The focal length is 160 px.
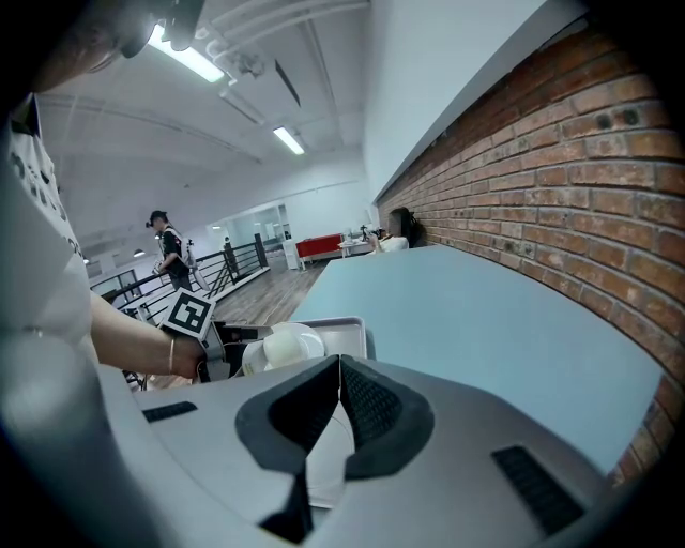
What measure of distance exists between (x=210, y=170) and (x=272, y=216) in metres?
2.492

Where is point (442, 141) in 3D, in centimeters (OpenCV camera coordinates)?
(60.8, -80.3, 70.0)

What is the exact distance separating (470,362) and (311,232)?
15.357ft

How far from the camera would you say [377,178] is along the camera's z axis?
96.81 inches

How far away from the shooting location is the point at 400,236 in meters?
1.362

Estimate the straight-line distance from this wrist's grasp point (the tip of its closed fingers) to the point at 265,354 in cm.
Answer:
25.5

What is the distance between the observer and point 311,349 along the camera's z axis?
29.9cm

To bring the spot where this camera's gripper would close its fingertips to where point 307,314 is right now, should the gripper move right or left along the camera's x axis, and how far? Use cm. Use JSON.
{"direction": "left", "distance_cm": 9.3}

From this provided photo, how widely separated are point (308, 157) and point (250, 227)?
2823mm

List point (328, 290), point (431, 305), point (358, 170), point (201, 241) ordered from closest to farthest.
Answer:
point (431, 305) → point (328, 290) → point (358, 170) → point (201, 241)

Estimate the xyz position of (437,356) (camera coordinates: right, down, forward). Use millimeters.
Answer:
(173, 143, 246)

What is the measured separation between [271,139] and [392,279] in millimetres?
4394

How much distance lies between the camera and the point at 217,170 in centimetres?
370.9

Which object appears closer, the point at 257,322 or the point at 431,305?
the point at 431,305

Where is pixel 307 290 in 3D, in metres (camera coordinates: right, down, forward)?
(-0.583, 0.249, 2.859)

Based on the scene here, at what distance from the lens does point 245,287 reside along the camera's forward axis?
386.8cm

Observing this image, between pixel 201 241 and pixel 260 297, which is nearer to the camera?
pixel 260 297

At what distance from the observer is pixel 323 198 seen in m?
4.212

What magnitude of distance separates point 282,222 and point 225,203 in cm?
200.9

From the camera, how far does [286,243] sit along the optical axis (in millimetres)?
4488

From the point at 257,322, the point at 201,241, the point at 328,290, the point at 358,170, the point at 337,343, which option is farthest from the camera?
the point at 201,241

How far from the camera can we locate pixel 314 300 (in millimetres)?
574

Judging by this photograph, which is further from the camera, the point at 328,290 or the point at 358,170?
the point at 358,170

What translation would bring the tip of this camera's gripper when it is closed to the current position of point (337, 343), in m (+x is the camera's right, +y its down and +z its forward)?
(0.002, 0.082, 0.210)

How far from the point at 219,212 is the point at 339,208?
3938 millimetres

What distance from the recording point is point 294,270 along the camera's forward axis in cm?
450.2

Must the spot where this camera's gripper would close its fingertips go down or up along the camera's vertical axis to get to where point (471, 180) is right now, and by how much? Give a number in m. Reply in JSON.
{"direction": "up", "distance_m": 0.520}
